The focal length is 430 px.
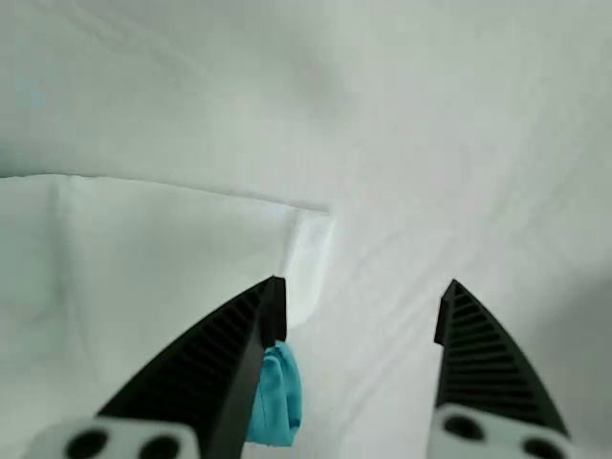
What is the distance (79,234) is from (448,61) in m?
0.154

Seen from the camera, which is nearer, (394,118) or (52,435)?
(52,435)

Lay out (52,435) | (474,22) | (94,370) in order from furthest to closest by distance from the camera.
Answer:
(94,370), (474,22), (52,435)

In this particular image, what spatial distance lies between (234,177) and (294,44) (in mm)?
56

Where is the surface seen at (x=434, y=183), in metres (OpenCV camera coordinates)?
(0.053, -0.020, 0.178)

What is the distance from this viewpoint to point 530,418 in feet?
0.255

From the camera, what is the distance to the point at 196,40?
0.160 metres

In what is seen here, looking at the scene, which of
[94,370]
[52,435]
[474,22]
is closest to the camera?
[52,435]

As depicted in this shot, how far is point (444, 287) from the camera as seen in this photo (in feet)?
0.638

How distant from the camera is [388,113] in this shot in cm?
16.8

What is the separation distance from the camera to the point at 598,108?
16.8 cm

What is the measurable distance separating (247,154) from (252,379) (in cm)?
9.4

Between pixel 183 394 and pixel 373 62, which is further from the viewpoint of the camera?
pixel 373 62

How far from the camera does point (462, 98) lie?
0.545 ft

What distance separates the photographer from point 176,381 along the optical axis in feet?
0.294

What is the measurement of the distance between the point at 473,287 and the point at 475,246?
2.0cm

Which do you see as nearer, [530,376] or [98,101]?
[530,376]

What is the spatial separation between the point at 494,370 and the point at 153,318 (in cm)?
14.2

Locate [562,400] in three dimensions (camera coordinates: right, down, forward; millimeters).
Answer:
(129, 85, 217)

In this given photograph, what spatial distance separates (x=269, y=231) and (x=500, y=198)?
0.320 feet

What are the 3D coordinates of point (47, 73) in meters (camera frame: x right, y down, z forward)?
(-0.097, -0.059, 0.163)

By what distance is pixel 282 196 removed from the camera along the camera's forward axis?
18.0cm

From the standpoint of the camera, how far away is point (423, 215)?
0.183m
